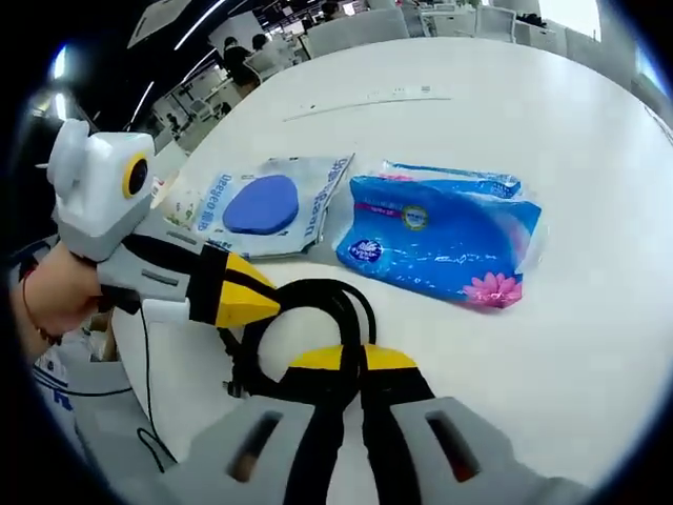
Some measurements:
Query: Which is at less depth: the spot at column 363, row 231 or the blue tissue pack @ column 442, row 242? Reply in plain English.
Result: Of the spot at column 363, row 231 and the blue tissue pack @ column 442, row 242, nearest the camera position is the blue tissue pack @ column 442, row 242.
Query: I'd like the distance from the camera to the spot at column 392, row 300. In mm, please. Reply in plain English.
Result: In this image, the depth of the spot at column 392, row 300 is roughly 140 mm.
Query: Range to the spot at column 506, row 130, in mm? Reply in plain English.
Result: The estimated depth of the spot at column 506, row 130 from the camera is 175 mm.
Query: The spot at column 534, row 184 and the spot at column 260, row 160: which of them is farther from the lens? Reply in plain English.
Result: For the spot at column 534, row 184 versus the spot at column 260, row 160, the deeper object is the spot at column 260, row 160.
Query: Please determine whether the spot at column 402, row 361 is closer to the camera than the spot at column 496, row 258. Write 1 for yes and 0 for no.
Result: 1
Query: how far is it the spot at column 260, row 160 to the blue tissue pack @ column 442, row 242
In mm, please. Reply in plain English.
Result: The Euclidean distance from the spot at column 260, row 160 to the blue tissue pack @ column 442, row 242 measures 285 mm.
